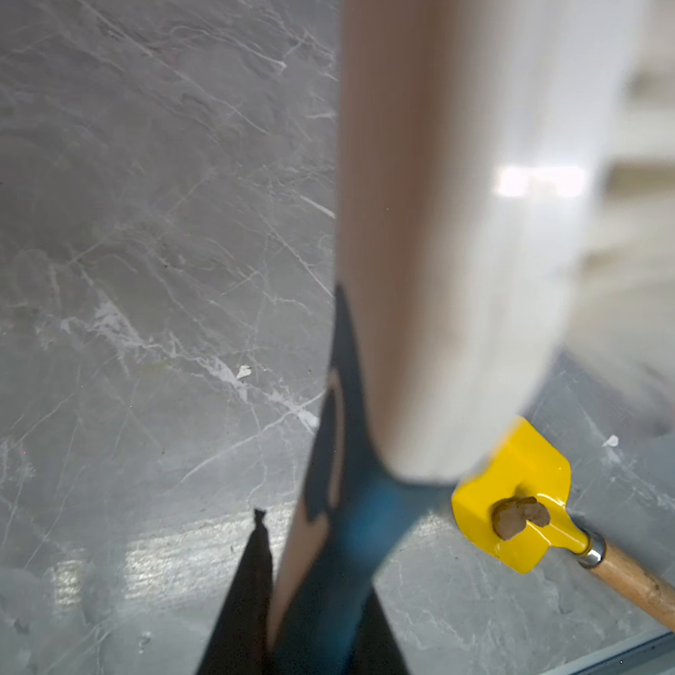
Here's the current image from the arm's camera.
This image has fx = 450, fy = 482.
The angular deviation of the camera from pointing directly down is 21°.
